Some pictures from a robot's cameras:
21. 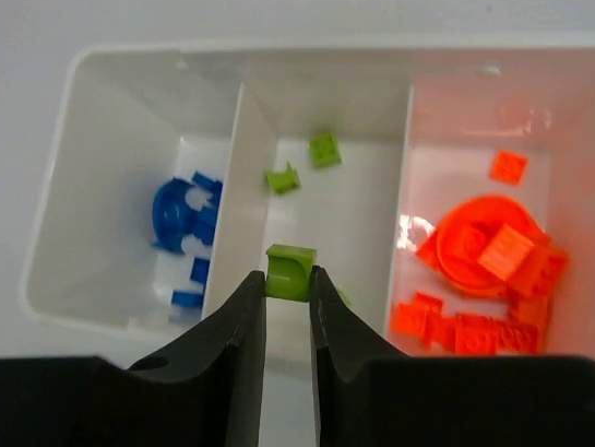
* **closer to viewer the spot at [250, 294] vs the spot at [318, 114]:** spot at [250, 294]
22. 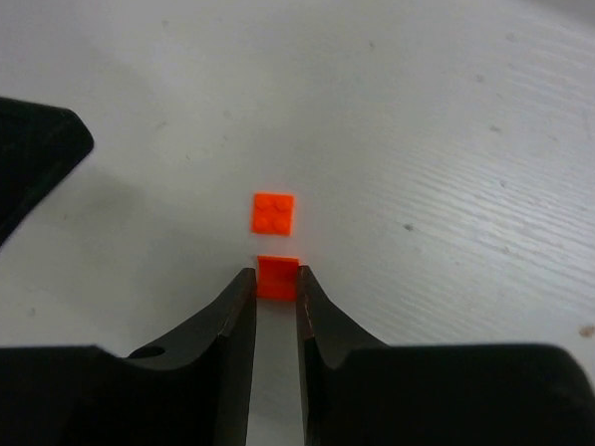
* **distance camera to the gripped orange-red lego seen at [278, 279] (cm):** 15
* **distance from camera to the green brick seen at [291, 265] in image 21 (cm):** 13
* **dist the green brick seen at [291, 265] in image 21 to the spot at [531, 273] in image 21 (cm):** 13
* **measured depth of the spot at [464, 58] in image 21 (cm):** 17
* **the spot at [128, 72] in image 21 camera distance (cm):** 24
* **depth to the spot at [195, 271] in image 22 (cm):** 16
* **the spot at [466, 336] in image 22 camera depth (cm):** 14
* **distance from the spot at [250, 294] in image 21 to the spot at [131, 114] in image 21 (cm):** 19
